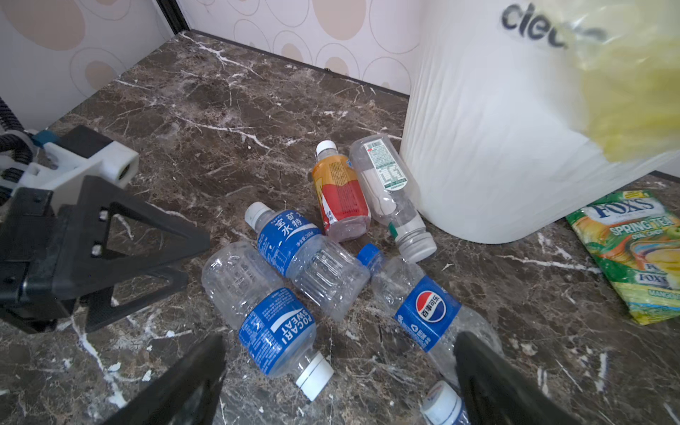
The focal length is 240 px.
How far forward of the tool tip is the white cap near 317,374, along the tool axis? Measure in meters. Answer in a sentence.
I'd say 0.065 metres.
How far to the side of the end effector does the white-green label near 393,177 lie? Measure in meters. Answer in a sentence.
It's 0.069 metres right.
How far do I shift left or right to line up with the white cap near 317,374? Measure in meters. Tell me briefly.
0.018 metres left or so.
Give the depth of the blue label near 279,319 relative to the camera. Measure in meters. Tell me briefly.
Roughly 0.217 metres.
What's the horizontal offset of the blue label near 279,319 from the tool tip in this view? Measure in meters. Answer in a sentence.
It's 0.053 metres left.
how far in front of the tool tip is the white-green label near 393,177, along the approach
Measure in meters. Answer in a sentence.
I'd say 0.213 metres.
What vertical jog, in the gripper's frame, puts the fingertips in line with the white cap near 317,374? Measure in meters. Answer in a sentence.
Jog 0.128 metres down.
